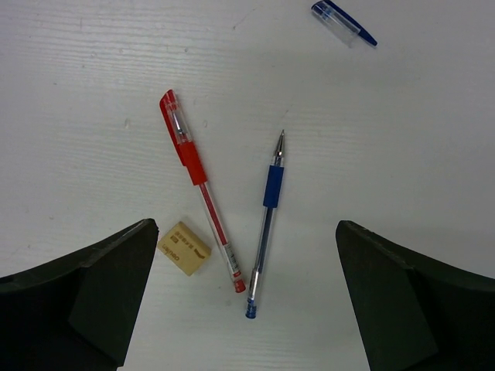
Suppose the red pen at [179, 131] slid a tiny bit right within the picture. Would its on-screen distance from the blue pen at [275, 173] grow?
No
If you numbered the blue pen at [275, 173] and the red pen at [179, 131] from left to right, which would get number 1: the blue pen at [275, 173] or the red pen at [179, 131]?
The red pen
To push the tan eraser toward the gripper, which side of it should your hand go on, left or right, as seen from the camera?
Left
